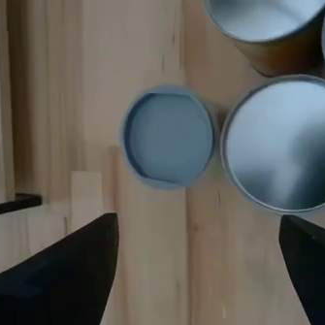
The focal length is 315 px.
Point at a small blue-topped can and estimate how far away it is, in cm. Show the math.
Pixel: (169, 138)
Endpoints: (145, 183), (191, 92)
Size in pixels = sqrt((191 - 145)^2 + (183 - 92)^2) = 102 px
Physical size ≈ 6.5 cm
Distance = focal length * physical size / size in pixels = 315 * 6.5 / 102 = 20.1 cm
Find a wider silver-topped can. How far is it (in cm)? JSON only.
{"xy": [295, 145], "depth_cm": 15.7}
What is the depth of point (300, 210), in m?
0.157
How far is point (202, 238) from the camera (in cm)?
28.5
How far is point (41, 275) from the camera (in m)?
0.063
